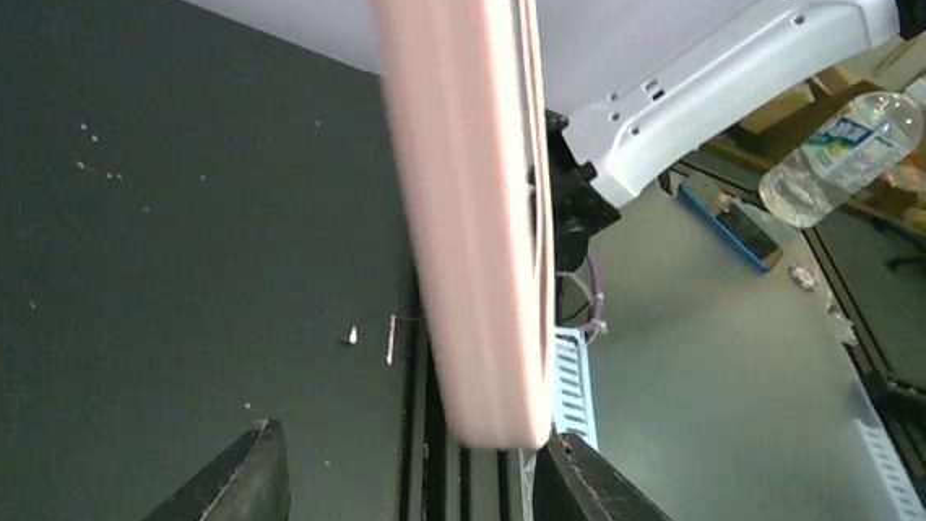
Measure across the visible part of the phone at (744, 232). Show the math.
Real size ≈ 14.6 cm
Endpoints: (687, 181), (778, 262)
Size in the image = √((778 - 687)² + (262 - 181)²) = 122 px
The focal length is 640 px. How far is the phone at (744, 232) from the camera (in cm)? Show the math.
Depth = focal length × real size / size in the image = 640 × 14.6 / 122 = 76.6 cm
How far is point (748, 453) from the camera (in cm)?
55.4
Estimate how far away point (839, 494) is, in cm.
56.9
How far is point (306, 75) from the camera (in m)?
0.638
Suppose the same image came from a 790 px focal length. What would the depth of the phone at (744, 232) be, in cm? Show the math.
Depth = focal length × real size / size in the image = 790 × 14.6 / 122 = 94.5 cm
